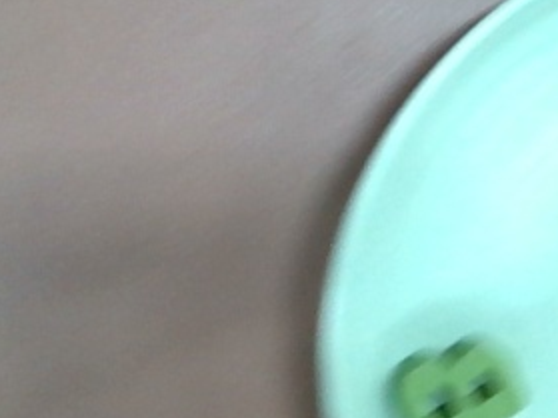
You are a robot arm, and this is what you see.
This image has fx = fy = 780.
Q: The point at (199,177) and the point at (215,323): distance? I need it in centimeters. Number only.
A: 3.8
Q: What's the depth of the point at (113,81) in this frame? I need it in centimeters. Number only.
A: 19.9
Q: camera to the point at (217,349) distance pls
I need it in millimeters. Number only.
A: 205
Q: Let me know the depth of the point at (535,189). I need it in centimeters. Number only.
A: 19.9
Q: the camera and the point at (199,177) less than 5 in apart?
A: no
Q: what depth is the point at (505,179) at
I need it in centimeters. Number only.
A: 19.8
